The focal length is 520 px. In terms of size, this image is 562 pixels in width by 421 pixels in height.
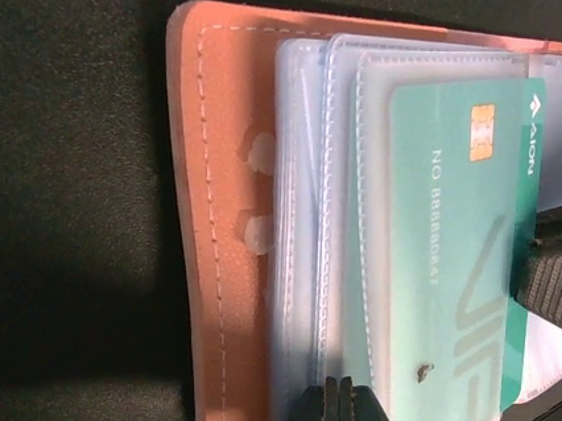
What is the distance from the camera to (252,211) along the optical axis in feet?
0.259

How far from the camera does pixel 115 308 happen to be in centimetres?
7.8

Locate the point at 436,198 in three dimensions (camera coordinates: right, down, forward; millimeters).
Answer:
(29, -2, 94)

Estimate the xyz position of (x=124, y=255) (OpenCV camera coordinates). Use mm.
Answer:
(-23, 7, 78)

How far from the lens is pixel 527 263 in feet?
0.383

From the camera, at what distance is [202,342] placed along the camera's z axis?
79mm

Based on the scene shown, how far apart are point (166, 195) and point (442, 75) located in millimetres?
51

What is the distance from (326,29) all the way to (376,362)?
59 mm

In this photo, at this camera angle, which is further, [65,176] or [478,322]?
[478,322]

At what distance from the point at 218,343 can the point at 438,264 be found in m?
0.045

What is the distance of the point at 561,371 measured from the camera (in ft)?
0.482

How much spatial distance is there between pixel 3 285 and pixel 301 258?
40 millimetres

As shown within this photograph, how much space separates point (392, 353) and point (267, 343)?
2.6 centimetres

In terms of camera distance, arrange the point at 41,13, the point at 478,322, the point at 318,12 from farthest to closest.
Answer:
the point at 478,322 > the point at 318,12 > the point at 41,13

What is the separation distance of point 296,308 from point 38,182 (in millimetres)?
40

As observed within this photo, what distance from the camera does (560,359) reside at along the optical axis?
0.473 ft

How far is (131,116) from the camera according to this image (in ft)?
0.246

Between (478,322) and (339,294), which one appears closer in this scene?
(339,294)

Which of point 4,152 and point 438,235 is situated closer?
point 4,152

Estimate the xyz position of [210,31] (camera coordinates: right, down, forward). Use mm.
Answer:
(-9, -24, 71)

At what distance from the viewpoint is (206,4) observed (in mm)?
71

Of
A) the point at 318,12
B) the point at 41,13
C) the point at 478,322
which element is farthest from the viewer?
the point at 478,322

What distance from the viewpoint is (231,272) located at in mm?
79
